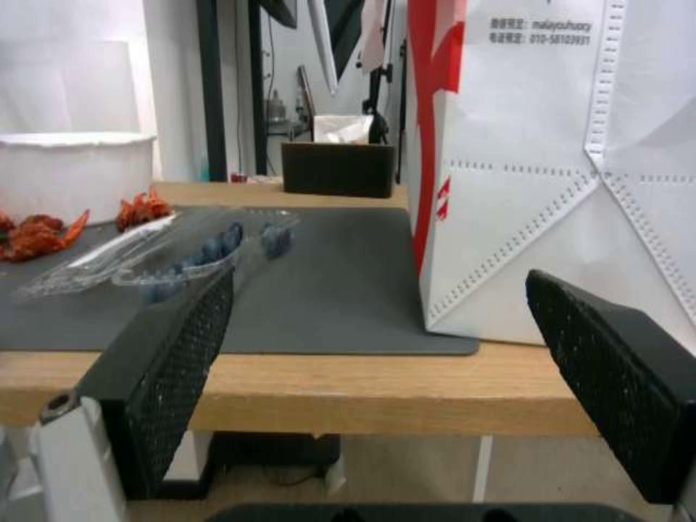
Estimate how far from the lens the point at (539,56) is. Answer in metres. 0.190 m
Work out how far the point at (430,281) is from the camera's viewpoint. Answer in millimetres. 254 mm
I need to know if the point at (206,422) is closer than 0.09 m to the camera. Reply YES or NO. NO
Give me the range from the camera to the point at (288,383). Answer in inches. 8.6 in
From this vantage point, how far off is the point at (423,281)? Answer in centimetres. 28.0 cm
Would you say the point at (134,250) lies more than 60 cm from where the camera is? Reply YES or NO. NO
